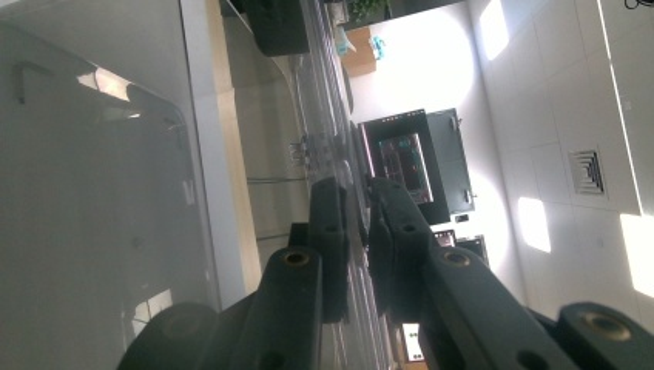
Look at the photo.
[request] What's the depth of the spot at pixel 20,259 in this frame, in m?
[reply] 0.14 m
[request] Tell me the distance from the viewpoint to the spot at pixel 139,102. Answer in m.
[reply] 0.24 m
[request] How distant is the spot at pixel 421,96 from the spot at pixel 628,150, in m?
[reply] 2.27 m
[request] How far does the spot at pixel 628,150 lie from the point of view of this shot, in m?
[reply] 2.27 m
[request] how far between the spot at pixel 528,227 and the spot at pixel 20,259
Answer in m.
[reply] 4.28 m
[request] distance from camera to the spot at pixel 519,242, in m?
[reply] 3.93 m
